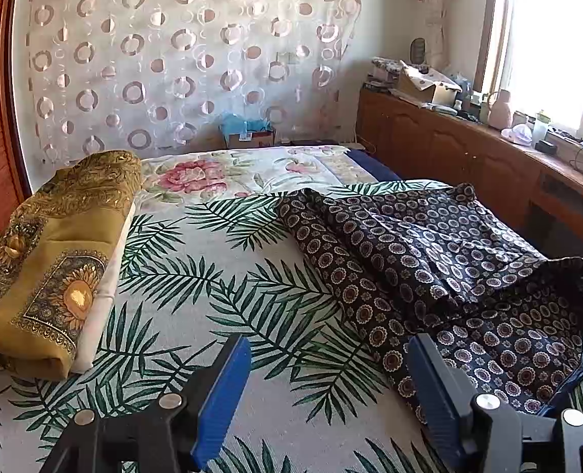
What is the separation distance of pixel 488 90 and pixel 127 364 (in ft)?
6.724

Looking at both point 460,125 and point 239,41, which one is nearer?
point 460,125

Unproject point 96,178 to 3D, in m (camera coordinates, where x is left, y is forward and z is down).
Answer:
(0.223, 0.306, -0.070)

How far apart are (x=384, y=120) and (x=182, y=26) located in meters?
1.372

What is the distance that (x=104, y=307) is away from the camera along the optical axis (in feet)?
0.743

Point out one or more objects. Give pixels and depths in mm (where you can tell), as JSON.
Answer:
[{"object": "folded golden patterned cloth", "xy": [42, 247]}, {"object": "palm-leaf bedspread", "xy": [215, 288], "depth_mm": 267}, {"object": "wooden cabinet", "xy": [464, 155], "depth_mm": 1325}, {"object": "patterned curtain", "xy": [184, 49], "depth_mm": 1514}]

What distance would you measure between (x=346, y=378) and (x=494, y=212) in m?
1.343

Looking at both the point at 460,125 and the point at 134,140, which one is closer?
the point at 460,125

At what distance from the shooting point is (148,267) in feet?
0.937

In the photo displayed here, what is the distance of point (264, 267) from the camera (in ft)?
0.965

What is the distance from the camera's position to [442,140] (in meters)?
1.442

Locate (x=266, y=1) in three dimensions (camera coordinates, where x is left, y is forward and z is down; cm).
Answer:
(19.7, 148.8, -140.0)

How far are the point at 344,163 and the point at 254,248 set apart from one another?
1.041m

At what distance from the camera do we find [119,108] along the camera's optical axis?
155.1 cm

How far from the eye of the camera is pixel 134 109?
1594 millimetres

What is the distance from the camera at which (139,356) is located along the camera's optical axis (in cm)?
20.0

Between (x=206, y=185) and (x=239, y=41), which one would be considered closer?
(x=206, y=185)

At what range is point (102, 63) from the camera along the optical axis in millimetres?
1355
